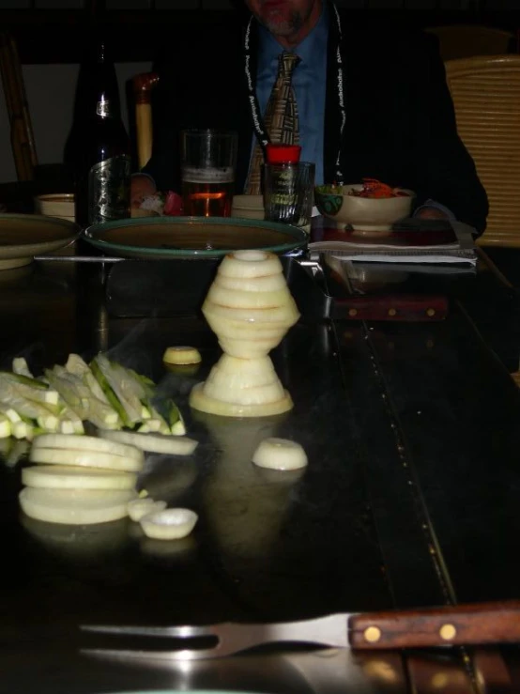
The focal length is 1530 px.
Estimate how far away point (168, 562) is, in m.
1.252
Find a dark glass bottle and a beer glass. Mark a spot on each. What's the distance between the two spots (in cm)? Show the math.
Dark glass bottle: at (99, 143), depth ≈ 213.4 cm
Beer glass: at (207, 172), depth ≈ 205.9 cm
Gap across the image ≈ 16.2 cm
Depth gap = 213.4 − 205.9 = 7.5 cm
Distance = √(gap across the image² + depth gap²) = √(16.2² + 7.5²) = 17.9 cm
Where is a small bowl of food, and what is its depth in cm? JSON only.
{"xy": [364, 205], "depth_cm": 198.2}
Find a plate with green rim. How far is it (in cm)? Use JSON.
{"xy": [191, 236], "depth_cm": 191.2}
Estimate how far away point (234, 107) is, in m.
2.830
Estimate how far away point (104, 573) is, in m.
1.239
